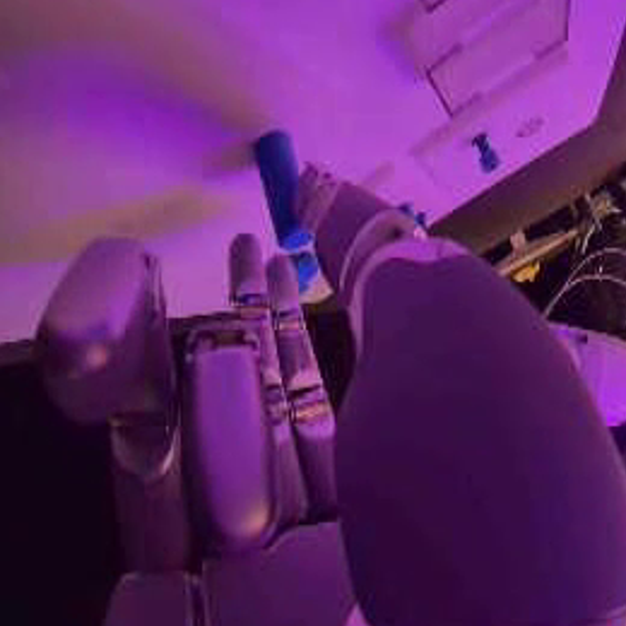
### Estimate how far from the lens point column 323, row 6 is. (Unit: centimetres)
9.3 cm

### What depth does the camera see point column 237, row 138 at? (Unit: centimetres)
13.3 cm

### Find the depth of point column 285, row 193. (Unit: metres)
0.121 m

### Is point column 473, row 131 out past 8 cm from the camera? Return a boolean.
true

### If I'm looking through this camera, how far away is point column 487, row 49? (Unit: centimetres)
10.6 cm

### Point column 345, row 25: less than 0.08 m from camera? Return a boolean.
false

